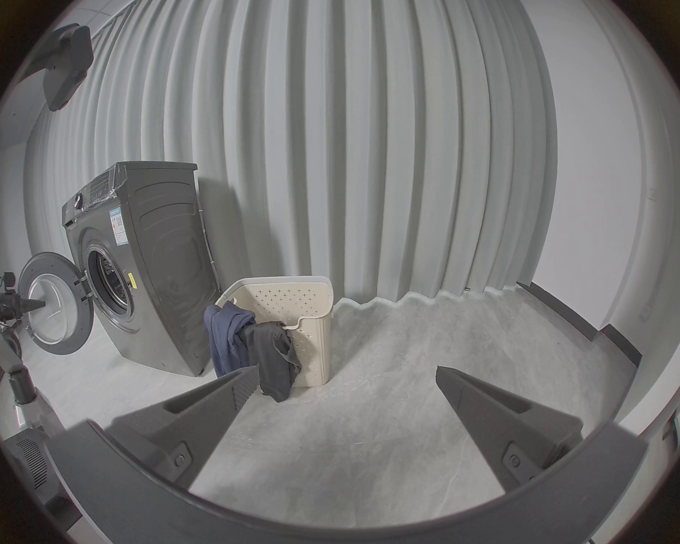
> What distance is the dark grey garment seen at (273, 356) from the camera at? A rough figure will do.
49 cm, roughly.
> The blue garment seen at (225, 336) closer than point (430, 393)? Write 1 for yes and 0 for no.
1
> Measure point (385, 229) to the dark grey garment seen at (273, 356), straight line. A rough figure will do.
I get 81 cm.
